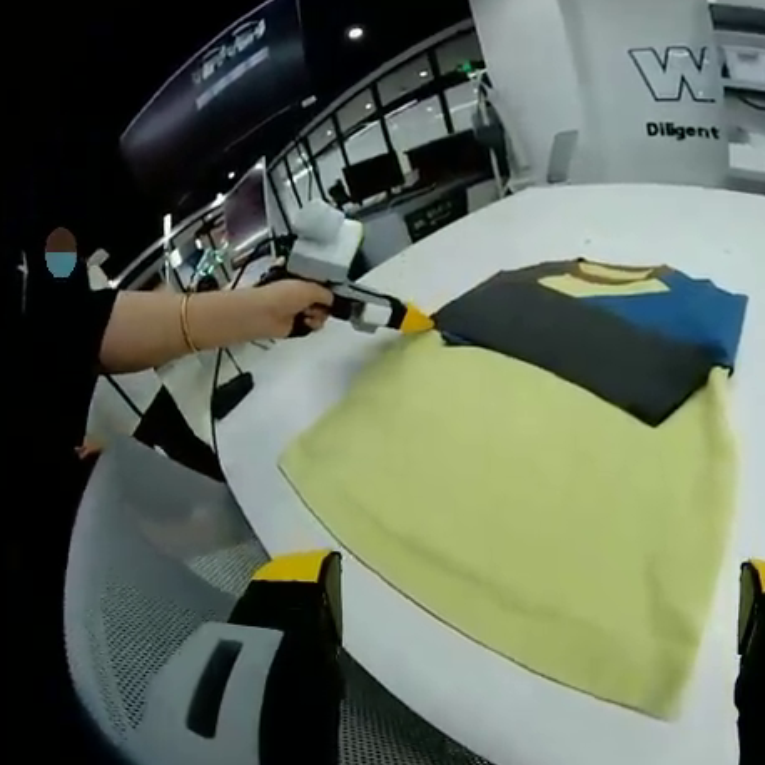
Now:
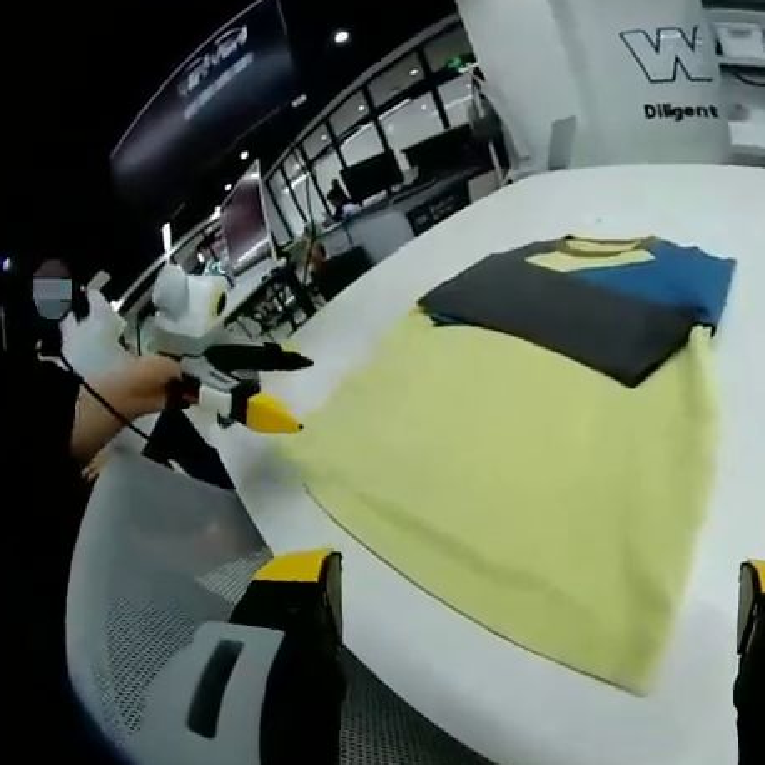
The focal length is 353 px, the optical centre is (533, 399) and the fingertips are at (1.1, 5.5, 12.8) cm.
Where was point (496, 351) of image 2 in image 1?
[510, 377]
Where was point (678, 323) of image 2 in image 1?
[697, 362]
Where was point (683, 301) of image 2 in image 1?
[701, 338]
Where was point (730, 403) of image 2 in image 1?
[747, 444]
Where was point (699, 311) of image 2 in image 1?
[717, 351]
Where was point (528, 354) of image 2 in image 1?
[544, 383]
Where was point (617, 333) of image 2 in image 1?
[635, 368]
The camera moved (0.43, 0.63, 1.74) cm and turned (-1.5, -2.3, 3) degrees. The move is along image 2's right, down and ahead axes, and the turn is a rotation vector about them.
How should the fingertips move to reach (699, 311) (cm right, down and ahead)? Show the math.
Same point in image 1: (717, 351)
Lens distortion: too large to triangulate
Depth by eye ≈ 26.3 cm
Right of the camera ≈ 13.7 cm
Down from the camera ≈ -7.3 cm
Offset = (right, down, depth) − fingertips = (13.7, -7.3, 26.3) − (1.1, 5.5, 12.8) = (12.6, -12.8, 13.5) cm
Would closing now pinch that exact spot? no
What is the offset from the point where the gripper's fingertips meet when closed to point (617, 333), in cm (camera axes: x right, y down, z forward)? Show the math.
Same point in image 1: (635, 368)
Lens distortion: too large to triangulate
Depth by eye ≈ 27.1 cm
Right of the camera ≈ 6.6 cm
Down from the camera ≈ -5.3 cm
Offset = (right, down, depth) − fingertips = (6.6, -5.3, 27.1) − (1.1, 5.5, 12.8) = (5.5, -10.8, 14.3) cm
Would closing now pinch that exact spot? no
